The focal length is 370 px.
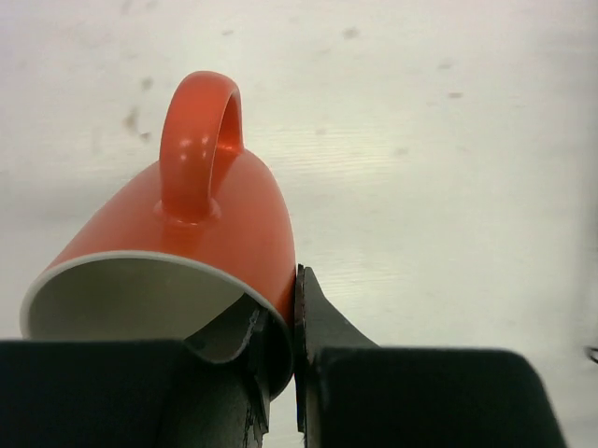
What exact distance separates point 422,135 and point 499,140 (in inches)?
3.14

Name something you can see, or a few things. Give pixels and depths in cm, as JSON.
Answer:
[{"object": "orange mug", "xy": [214, 224], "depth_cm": 11.3}]

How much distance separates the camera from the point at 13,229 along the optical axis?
0.25m

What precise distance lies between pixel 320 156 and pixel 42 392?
27.3 cm

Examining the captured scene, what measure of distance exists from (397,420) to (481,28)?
1.209 feet

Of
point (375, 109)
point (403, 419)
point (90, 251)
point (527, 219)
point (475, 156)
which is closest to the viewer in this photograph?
point (403, 419)

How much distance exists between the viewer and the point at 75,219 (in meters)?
0.26

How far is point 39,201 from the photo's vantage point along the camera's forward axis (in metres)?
0.25

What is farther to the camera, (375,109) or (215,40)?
(375,109)

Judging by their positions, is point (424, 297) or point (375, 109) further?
point (424, 297)

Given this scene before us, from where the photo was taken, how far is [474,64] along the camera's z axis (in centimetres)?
31.8

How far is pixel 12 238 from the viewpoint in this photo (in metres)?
0.25

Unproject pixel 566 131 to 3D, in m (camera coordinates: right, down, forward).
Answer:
(0.255, -0.094, 0.351)

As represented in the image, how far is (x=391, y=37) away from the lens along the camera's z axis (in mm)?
297

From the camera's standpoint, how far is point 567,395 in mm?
400

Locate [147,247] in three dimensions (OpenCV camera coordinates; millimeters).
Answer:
(-43, 6, 100)

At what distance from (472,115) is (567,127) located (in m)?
0.11

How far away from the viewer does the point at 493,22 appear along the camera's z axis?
12.49 inches
